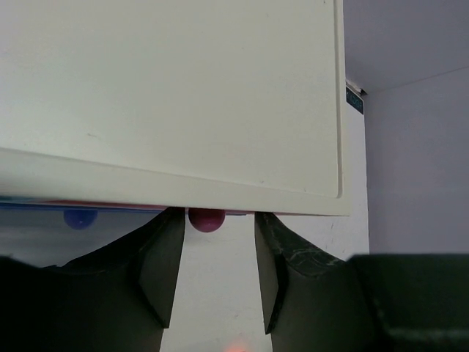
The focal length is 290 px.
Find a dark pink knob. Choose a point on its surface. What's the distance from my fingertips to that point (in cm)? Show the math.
Where the fingertips would meet: at (218, 211), depth ≈ 14.9 cm
Dark pink knob: at (207, 220), depth ≈ 14.5 cm
Forward = object depth - fingertip depth = 14.5 - 14.9 = -0.4 cm
Right of the fingertips ≈ -0.5 cm
Down from the fingertips ≈ 0.4 cm
Total distance = √(forward² + right² + down²) = √((-0.4)² + (-0.5)² + 0.4²) = 0.8 cm
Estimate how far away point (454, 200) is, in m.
0.547
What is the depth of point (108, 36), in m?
0.082
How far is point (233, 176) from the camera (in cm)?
11.1
